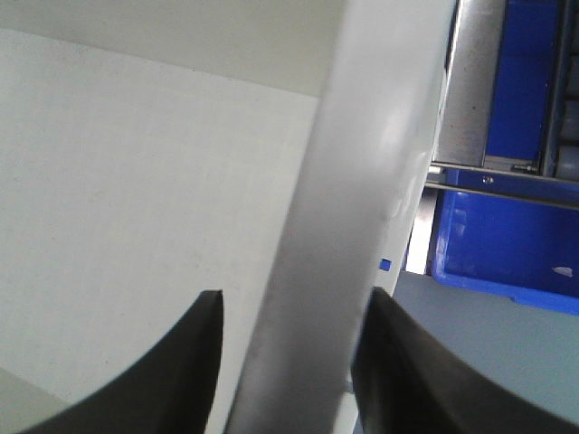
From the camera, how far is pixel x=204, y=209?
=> The depth is 304 millimeters.
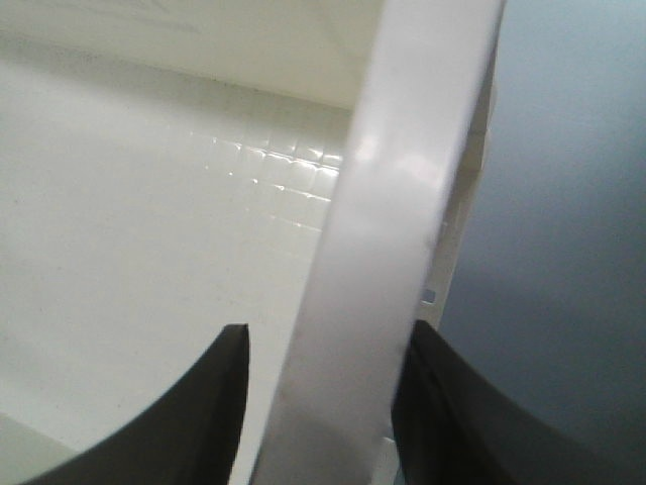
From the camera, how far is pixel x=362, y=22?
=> The depth is 166 millimeters.
